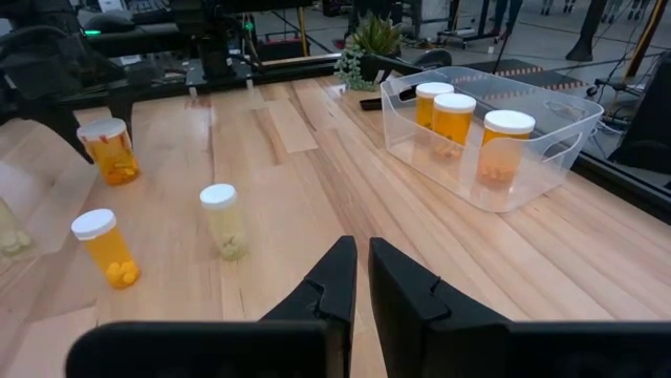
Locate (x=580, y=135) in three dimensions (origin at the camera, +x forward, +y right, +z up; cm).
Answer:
(33.3, 24.6, 5.4)

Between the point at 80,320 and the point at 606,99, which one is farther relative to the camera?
the point at 606,99

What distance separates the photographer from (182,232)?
32.7 centimetres

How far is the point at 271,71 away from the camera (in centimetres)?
71.5

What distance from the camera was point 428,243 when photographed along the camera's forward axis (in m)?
0.304

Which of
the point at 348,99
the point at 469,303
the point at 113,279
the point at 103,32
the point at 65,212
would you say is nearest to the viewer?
the point at 469,303

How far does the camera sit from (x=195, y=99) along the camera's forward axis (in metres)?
0.650

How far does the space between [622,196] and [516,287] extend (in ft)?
0.615

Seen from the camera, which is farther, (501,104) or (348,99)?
(348,99)

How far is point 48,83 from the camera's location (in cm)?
31.5

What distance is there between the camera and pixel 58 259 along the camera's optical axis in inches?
11.83

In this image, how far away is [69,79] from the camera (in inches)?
12.70

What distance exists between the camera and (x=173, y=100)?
2.128 ft

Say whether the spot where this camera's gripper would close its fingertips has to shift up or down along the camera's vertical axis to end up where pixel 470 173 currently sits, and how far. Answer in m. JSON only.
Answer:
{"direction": "up", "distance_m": 0.035}

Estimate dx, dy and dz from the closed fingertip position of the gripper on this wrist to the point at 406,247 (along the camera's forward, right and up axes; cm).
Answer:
(19.1, 5.4, -3.1)

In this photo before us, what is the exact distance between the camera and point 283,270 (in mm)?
283

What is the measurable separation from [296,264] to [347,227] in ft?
0.210

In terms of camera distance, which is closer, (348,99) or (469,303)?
(469,303)

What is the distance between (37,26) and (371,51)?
1.546 feet

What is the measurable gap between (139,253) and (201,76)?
48.3 centimetres

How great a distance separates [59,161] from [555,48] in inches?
190.40

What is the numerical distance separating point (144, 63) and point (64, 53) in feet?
0.264

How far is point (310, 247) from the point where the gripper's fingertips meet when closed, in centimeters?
20.0

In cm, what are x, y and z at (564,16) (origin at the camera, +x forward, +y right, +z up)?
(465.6, 322.1, 242.2)

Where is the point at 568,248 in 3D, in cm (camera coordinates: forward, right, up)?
(29.0, 20.4, -5.0)

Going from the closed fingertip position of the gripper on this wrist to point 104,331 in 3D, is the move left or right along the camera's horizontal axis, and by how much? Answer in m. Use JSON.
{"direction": "left", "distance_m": 0.034}

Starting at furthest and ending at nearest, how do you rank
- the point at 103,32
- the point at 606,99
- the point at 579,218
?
the point at 606,99, the point at 103,32, the point at 579,218
